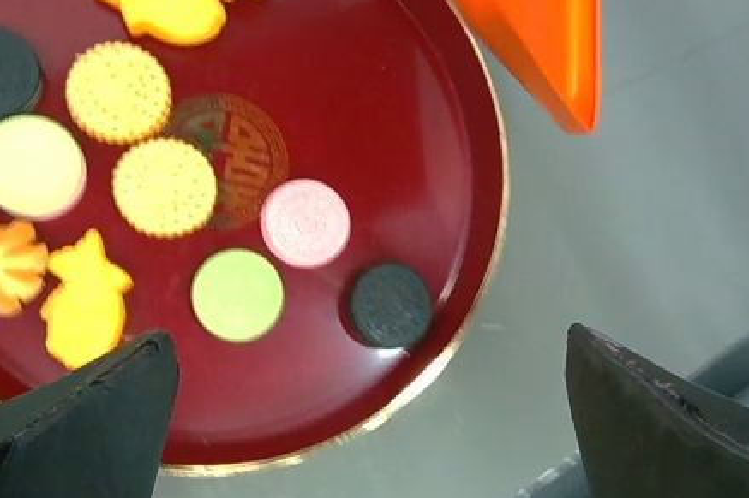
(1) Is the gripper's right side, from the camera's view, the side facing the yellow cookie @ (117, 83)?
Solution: No.
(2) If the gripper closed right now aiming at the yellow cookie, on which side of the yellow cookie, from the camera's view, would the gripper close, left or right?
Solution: Right.
